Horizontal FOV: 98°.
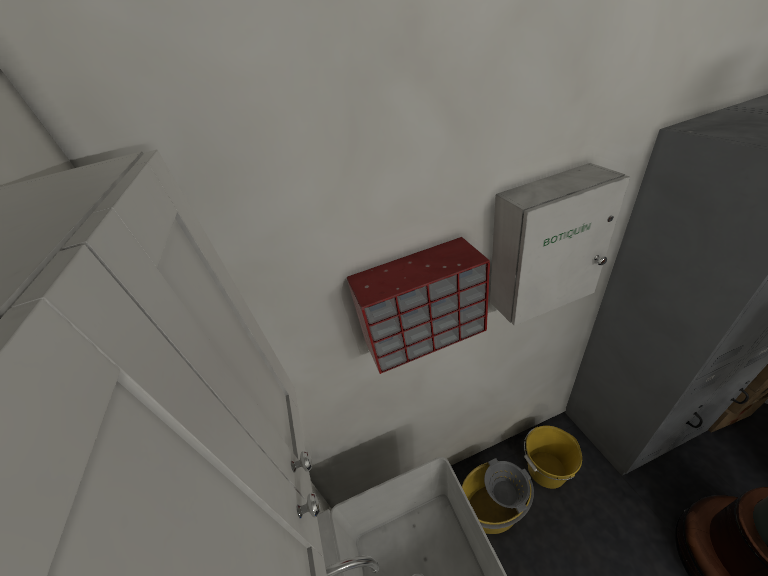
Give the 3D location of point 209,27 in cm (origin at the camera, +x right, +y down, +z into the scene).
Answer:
(-31.9, -47.7, 60.7)

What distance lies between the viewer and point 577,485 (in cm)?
190.8

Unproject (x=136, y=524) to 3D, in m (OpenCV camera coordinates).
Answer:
(-0.158, 0.151, 0.212)

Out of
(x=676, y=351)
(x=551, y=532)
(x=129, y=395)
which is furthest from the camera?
(x=551, y=532)

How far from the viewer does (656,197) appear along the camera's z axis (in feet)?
3.939

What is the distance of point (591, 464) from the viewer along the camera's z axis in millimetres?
1978

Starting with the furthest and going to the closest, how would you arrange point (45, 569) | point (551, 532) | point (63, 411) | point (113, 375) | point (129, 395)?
point (551, 532) > point (129, 395) > point (113, 375) > point (63, 411) > point (45, 569)

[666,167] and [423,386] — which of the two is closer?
[666,167]

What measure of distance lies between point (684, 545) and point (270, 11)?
8.385 ft

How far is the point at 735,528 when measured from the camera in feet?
4.442

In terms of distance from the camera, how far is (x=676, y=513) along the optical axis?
1741 mm

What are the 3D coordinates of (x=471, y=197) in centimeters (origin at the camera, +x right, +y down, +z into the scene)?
(26.7, -27.6, 101.3)

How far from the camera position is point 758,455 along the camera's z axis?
1.877 m

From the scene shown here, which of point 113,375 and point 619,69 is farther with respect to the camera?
point 619,69

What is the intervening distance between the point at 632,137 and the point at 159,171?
1345 millimetres

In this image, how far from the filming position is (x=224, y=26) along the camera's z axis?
2.012 ft

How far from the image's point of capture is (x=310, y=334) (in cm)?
109.9

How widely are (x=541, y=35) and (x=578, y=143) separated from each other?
1.166 feet

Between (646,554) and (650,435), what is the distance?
60.4cm

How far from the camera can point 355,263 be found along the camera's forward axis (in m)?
1.003

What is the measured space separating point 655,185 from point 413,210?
0.925m

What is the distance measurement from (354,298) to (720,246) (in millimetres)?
1183
